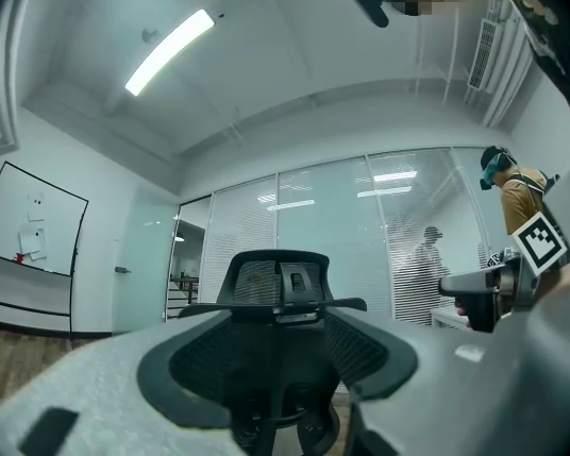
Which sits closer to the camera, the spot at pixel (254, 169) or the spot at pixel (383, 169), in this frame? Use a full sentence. For the spot at pixel (254, 169) versus the spot at pixel (383, 169), closer to the camera is the spot at pixel (383, 169).
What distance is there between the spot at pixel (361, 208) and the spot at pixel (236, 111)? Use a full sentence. The spot at pixel (361, 208) and the spot at pixel (236, 111) sit about 2.24 meters from each other.
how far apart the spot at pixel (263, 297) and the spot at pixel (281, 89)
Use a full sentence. A string stretched from the spot at pixel (263, 297) to the spot at pixel (281, 89) would measure 2.50 meters.
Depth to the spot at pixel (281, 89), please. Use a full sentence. Along the camera's viewing axis, the spot at pixel (281, 89) is 1.80 meters out.
